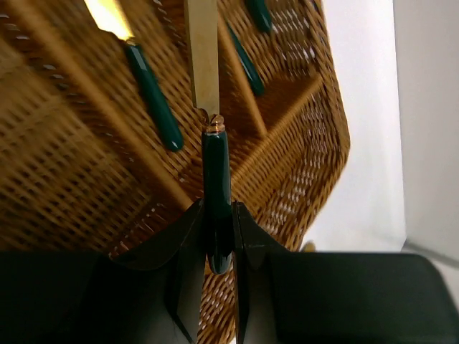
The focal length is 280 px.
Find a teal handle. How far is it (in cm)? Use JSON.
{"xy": [160, 112], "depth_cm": 20.5}
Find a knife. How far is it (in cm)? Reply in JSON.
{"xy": [201, 16], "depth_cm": 8.8}
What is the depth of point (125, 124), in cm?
14.7
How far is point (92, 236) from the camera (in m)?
0.199
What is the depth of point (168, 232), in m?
0.097
